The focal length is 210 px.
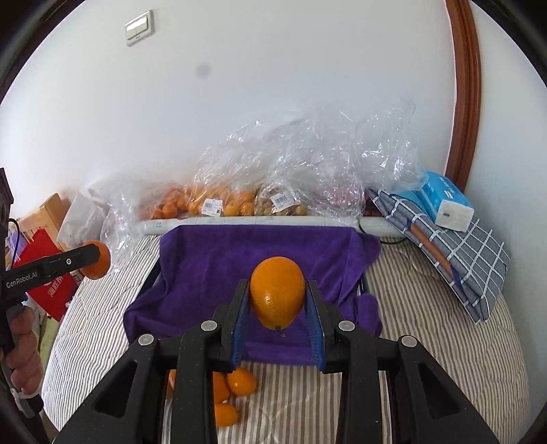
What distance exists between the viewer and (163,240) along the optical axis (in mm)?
357

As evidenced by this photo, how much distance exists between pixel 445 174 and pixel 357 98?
34.4 cm

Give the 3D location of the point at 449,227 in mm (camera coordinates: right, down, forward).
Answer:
(327, -9, 303)

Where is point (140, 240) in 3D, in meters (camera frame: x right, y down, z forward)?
(-0.327, 0.019, 0.427)

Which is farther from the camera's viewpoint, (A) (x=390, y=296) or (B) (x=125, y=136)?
(B) (x=125, y=136)

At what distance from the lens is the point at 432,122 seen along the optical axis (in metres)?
0.369

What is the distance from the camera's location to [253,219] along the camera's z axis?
0.385 m

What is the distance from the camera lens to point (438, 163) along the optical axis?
1.429ft

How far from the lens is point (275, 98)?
38.8 cm

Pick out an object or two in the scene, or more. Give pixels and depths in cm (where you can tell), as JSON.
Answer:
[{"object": "striped cover", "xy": [427, 307], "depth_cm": 23.9}, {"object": "loose oranges", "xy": [236, 386], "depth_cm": 17.8}, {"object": "white wall", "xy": [273, 85], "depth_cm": 36.9}, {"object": "grey checked cloth", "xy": [471, 259]}, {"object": "blue tissue pack", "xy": [444, 200], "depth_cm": 28.2}, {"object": "oval orange", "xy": [278, 293], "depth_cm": 10.7}]

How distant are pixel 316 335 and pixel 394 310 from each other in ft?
0.778

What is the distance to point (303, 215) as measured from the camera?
1.325ft

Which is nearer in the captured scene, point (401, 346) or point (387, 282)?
point (401, 346)

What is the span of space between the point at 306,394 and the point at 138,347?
20.8cm

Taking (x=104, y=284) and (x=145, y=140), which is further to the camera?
(x=145, y=140)

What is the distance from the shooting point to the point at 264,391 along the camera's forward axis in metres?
0.191

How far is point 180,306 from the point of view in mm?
283
